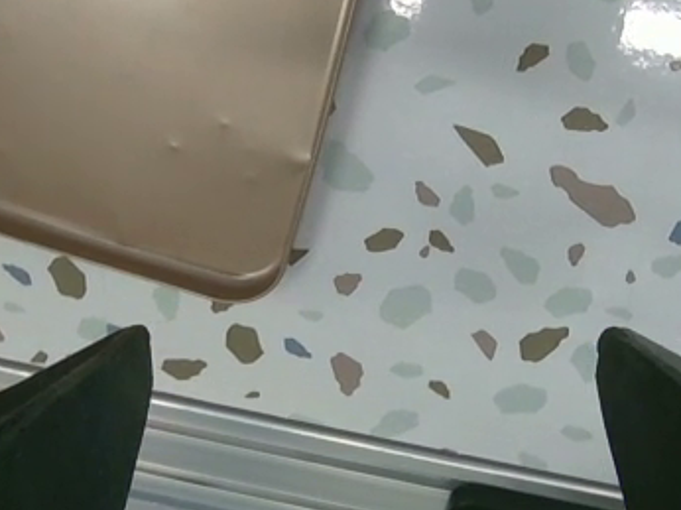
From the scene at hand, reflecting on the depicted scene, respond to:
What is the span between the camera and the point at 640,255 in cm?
24.6

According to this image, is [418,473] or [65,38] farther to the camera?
[418,473]

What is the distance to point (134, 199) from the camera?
27.0 cm

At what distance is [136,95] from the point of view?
0.248 meters

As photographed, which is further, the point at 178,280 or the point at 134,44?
the point at 178,280

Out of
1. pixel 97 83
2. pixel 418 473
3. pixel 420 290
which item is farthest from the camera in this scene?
pixel 418 473

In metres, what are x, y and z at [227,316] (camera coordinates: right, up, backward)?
(-0.042, -0.023, -0.293)

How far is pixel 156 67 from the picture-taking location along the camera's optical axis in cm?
24.2

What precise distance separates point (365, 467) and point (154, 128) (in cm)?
16.2

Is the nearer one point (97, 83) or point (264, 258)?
point (97, 83)

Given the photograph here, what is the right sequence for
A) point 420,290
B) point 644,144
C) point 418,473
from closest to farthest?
point 644,144 → point 420,290 → point 418,473

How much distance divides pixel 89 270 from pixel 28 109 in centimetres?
6.4

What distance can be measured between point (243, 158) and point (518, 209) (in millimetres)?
90

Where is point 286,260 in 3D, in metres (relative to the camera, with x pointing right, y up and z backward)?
(-0.018, -0.002, -0.265)

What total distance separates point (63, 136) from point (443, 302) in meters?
0.140

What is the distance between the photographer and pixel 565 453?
11.75 inches

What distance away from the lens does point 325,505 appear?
1.109ft

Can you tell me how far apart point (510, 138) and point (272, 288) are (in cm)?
9.4

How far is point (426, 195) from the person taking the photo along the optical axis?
24.9 cm

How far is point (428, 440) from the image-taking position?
308 millimetres

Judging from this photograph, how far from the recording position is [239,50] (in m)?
0.234

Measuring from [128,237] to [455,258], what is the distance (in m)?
0.116

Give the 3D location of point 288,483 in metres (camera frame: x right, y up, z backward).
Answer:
(-0.022, -0.098, -0.335)
